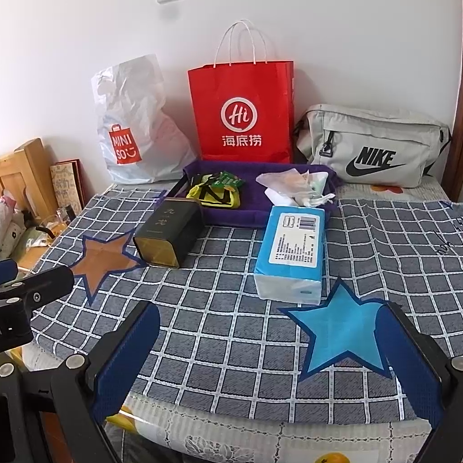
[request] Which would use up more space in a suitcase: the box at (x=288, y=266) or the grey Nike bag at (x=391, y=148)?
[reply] the grey Nike bag
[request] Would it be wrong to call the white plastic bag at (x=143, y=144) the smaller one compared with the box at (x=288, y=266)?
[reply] yes
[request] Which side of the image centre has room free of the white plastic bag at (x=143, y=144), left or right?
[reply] right
